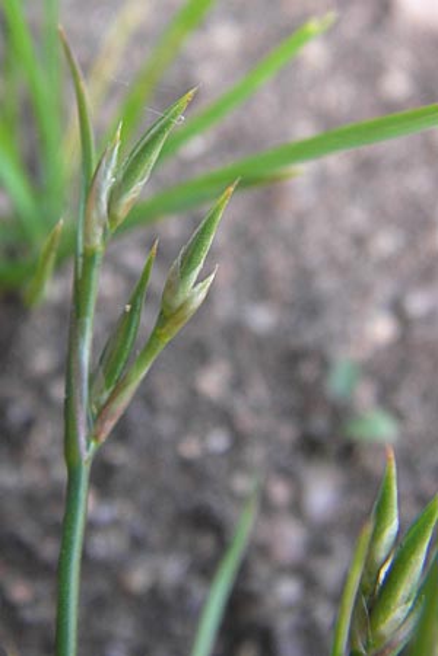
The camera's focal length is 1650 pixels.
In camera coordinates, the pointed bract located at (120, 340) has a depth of 3.6 inches.
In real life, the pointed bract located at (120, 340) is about 0.4 inches long.
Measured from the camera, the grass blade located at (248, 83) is 5.2 inches away.
